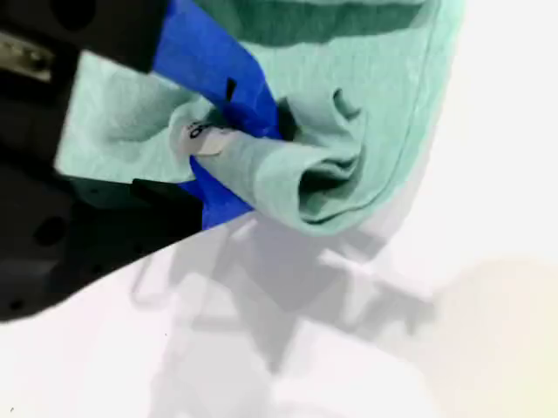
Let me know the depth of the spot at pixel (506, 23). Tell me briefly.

Its depth is about 0.117 meters.

